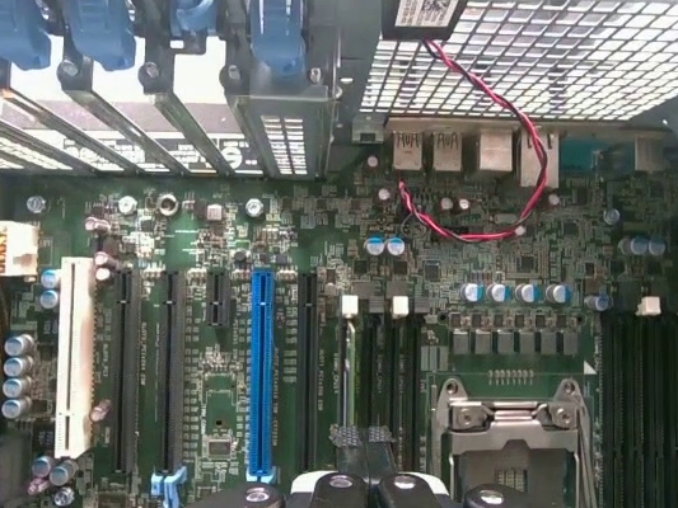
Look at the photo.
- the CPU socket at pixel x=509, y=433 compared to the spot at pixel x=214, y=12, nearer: spot at pixel x=214, y=12
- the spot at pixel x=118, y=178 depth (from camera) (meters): 0.233
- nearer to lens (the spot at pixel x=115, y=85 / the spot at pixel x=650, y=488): spot at pixel x=115, y=85
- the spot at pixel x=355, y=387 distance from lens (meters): 0.230
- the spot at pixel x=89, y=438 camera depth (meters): 0.222
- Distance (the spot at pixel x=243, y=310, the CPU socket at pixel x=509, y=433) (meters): 0.134
